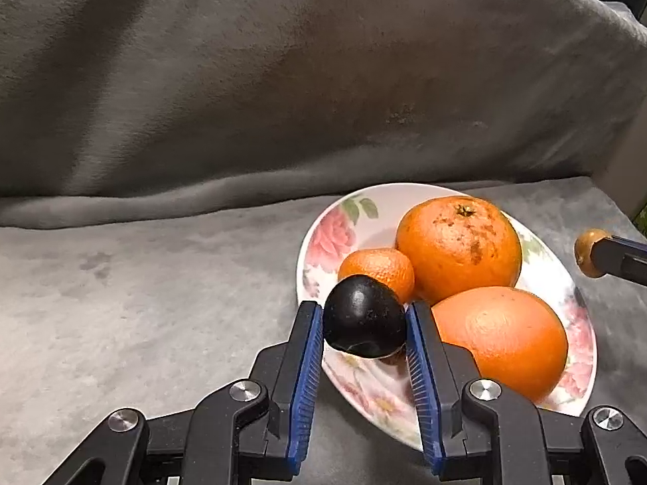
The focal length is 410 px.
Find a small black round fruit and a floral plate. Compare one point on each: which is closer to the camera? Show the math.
Small black round fruit: at (363, 319), depth: about 11.5 cm
Floral plate: at (363, 220), depth: about 24.5 cm
Comparison: 11.5 < 24.5
Closer: small black round fruit
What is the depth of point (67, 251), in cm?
18.5
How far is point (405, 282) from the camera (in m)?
0.194
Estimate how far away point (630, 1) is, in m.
1.354
